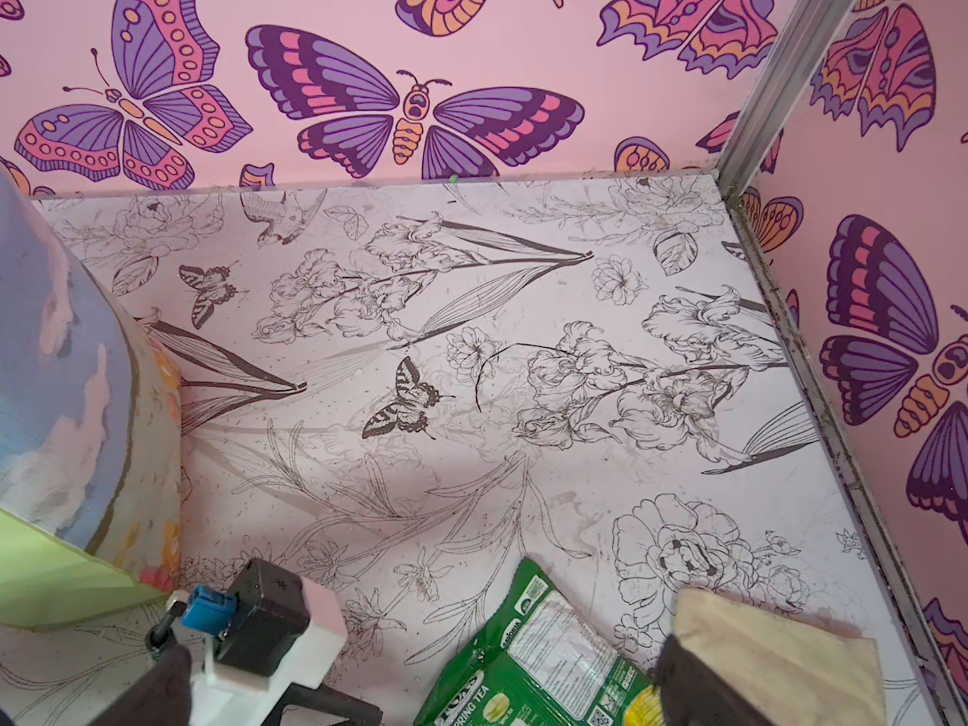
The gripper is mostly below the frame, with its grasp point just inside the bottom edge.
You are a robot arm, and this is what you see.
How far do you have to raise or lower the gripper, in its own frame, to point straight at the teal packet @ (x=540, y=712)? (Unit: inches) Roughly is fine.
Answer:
It's 8 inches down.
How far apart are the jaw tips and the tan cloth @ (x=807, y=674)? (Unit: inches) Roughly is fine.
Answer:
I estimate 14 inches.
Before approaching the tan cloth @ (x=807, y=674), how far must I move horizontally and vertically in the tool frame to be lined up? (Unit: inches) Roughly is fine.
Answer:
It's 10 inches to the right and 8 inches down.
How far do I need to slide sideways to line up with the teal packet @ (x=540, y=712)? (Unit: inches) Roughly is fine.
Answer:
3 inches to the right or so.
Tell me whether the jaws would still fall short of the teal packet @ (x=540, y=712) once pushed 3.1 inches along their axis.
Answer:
yes
